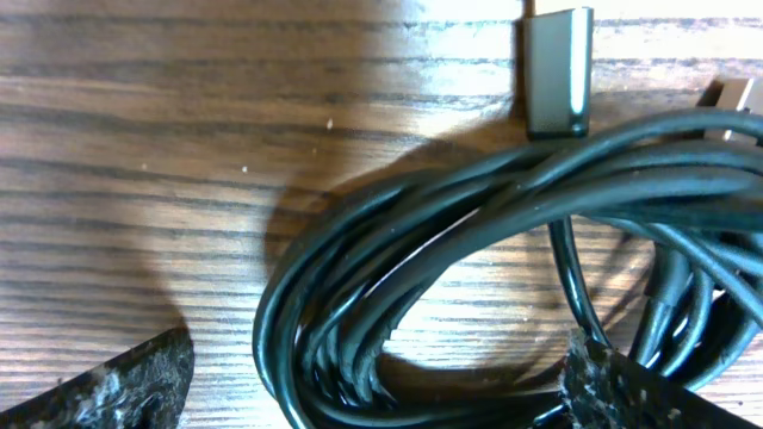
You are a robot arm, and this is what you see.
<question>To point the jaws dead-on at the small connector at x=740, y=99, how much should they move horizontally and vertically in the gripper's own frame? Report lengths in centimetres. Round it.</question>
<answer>7 cm to the right, then 6 cm up</answer>
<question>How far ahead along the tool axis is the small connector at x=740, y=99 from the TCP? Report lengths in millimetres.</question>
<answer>~8 mm</answer>
